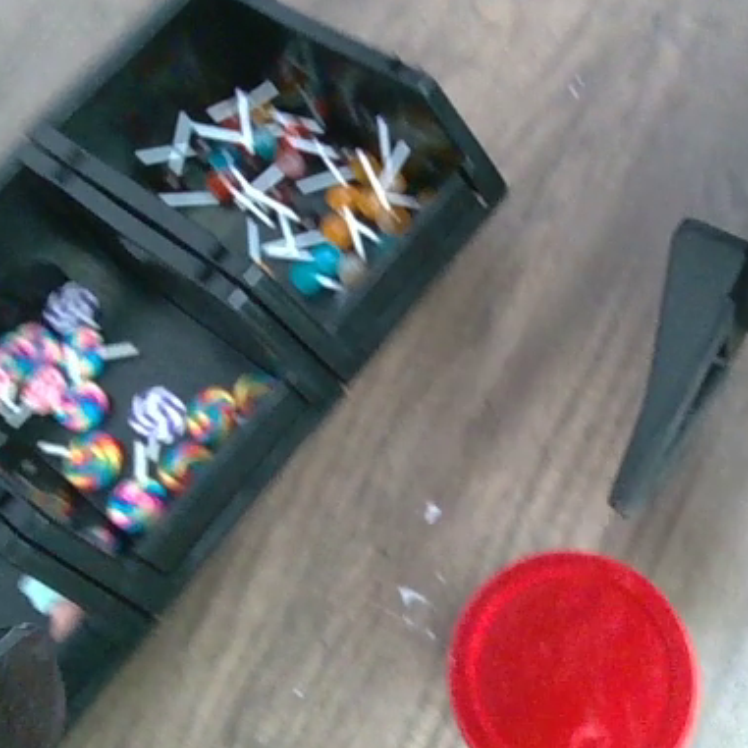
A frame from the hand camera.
1. My hand camera: how far up or down to the red lid at x=572, y=678 from my aim in centimeters?
down by 7.5
2. is the red lid at x=572, y=678 left of the jaws
Write 1 for yes and 0 for no.
0
3. The red lid at x=572, y=678: still ahead of the fingertips after they advance 4 centimeters in the direction they face? Write 1 for yes and 0 for no.
1
